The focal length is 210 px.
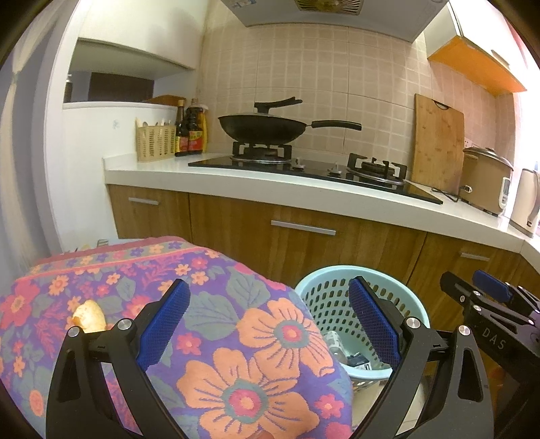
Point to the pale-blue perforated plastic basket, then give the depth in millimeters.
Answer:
(323, 297), 431 millimeters

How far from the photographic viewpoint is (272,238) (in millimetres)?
484

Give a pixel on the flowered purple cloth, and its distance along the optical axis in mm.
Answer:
(236,338), 195 mm

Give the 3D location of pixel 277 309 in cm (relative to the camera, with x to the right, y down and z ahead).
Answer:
(0.9, 10.5, 23.7)

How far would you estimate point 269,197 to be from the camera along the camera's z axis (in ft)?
1.43

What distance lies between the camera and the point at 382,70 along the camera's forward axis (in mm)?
669

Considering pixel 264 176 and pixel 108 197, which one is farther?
pixel 108 197

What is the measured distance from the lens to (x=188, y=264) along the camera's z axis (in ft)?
1.01

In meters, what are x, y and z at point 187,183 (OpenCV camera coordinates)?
(-0.204, -0.099, 0.476)

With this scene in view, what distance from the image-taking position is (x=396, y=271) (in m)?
0.43

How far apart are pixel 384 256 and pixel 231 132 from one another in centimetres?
58.5

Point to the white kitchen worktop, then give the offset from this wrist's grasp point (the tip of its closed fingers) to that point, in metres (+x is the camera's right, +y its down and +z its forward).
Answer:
(270, 185), offset (0.001, -0.112, 0.294)

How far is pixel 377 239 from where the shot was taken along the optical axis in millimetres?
416

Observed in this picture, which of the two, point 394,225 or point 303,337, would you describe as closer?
point 303,337

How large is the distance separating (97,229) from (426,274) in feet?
3.41

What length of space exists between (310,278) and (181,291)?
327 mm

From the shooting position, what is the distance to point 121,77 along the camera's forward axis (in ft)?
2.30

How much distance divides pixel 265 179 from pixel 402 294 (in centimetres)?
38.0

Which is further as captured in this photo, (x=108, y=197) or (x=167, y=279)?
(x=108, y=197)

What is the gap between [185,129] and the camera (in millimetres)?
829
